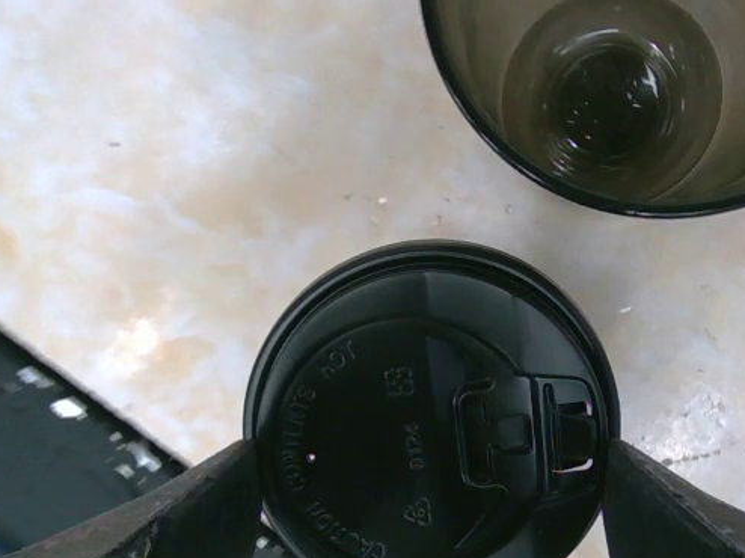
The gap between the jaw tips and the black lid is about 14 mm.
